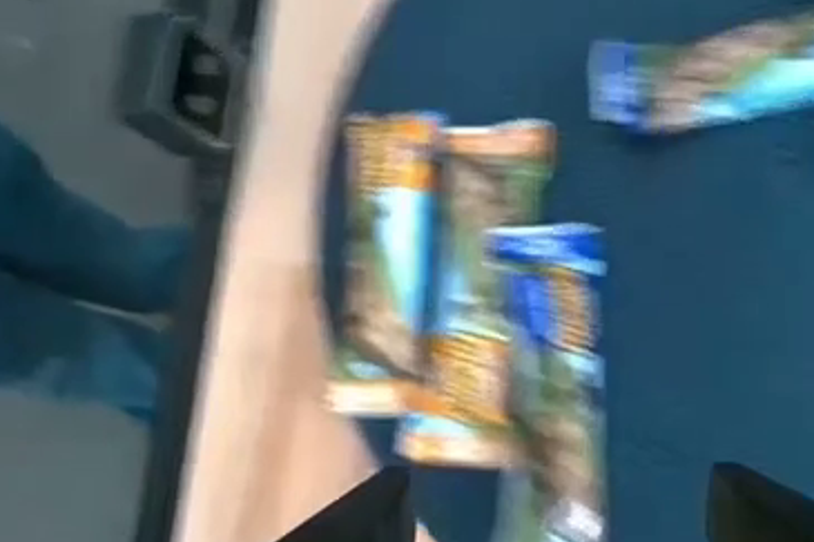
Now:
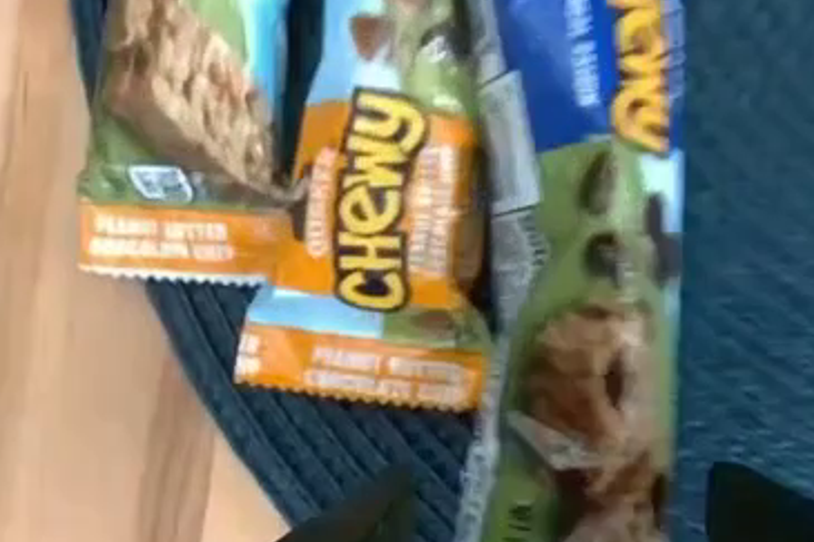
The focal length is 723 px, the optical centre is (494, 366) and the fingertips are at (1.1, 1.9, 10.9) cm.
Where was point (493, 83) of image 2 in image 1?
[514, 328]
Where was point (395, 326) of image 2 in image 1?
[478, 431]
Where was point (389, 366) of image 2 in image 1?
[475, 448]
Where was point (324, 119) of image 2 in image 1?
[441, 343]
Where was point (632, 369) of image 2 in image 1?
[578, 443]
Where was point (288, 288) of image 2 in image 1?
[429, 416]
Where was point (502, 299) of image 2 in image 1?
[522, 417]
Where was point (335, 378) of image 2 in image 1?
[451, 455]
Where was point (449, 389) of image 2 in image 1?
[502, 457]
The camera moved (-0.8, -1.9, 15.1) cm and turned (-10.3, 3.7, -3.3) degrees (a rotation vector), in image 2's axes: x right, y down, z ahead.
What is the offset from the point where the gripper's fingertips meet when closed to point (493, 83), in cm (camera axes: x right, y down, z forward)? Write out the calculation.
Match in image 1: (514, 328)
Lens distortion: small
Corrected for the turn = (514, 328) rotated by (10.3, -3.7, 3.3) degrees = (473, 195)
Disparity in y = 195 - 83 = 112 px
Pixels from centre = 195 - 366 = -171 px
Depth = (focal length · move down - pixels from centre · move ahead) / disparity = (723 · (-1.9) - (-171) · 15.1) / 112 = (-1373.7 - (-2582.1)) / 112 = 1208.4 / 112 = 10.8 cm
Right of the camera = (x - centre x) · depth / focal length = (493 - 494) · 10.8 / 723 = 0.0 cm
Down from the camera = (y - centre y) · depth / focal length = (83 - 366) · 10.8 / 723 = -4.2 cm
From the fingertips = (right, down, depth) - fingertips = (0.0, -4.2, 10.8) - (1.1, 1.9, 10.9) = (-1.1, -6.1, -0.1) cm
If I closed now, would that point be between the fingertips? no
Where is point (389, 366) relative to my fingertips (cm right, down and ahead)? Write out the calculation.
Match in image 1: (475, 448)
Lens distortion: small
Corrected for the turn = (475, 448) rotated by (10.3, -3.7, 3.3) degrees = (427, 315)
Disparity in y = 315 - 366 = -51 px
Pixels from centre = 315 - 366 = -51 px
Depth = (focal length · move down - pixels from centre · move ahead) / disparity = (723 · (-1.9) - (-51) · 15.1) / (-51) = (-1373.7 - (-770.1)) / (-51) = -603.6 / (-51) = 11.8 cm
Right of the camera = (x - centre x) · depth / focal length = (389 - 494) · 11.8 / 723 = -1.7 cm
Down from the camera = (y - centre y) · depth / focal length = (366 - 366) · 11.8 / 723 = 0.0 cm
From the fingertips = (right, down, depth) - fingertips = (-1.7, 0.0, 11.8) - (1.1, 1.9, 10.9) = (-2.8, -1.9, 0.9) cm
If I closed now, would that point be between the fingertips? maybe
